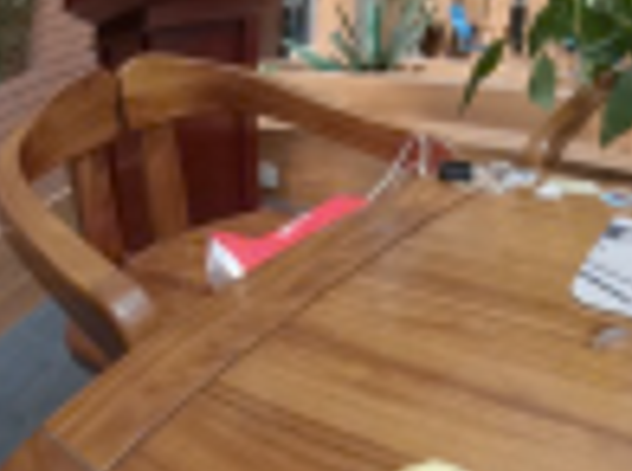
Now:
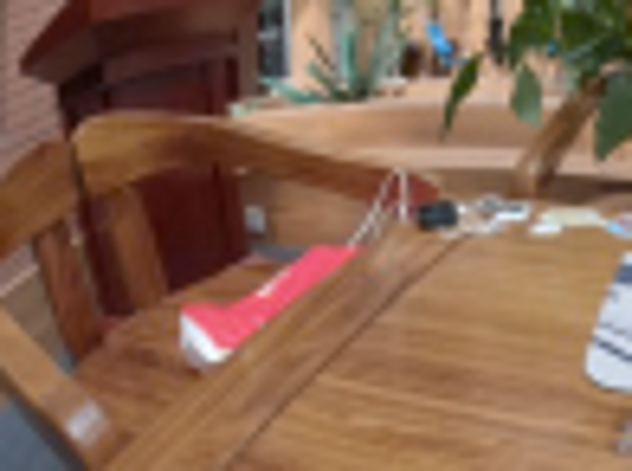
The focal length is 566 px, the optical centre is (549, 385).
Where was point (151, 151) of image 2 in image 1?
[190, 93]
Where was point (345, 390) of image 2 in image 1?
[373, 287]
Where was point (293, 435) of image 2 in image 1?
[330, 313]
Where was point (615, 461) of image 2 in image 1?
[589, 353]
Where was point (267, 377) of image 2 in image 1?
[308, 273]
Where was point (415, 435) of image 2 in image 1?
[431, 320]
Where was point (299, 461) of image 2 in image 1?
[335, 330]
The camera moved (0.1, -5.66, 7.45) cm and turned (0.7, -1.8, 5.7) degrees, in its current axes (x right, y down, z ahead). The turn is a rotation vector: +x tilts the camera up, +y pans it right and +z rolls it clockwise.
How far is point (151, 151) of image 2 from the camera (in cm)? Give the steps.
Same point in image 1: (190, 93)
Lens distortion: too large to triangulate
Estimated depth ≈ 74.1 cm
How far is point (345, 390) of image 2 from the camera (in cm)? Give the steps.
Same point in image 1: (373, 287)
Lens distortion: too large to triangulate
Estimated depth ≈ 31.9 cm
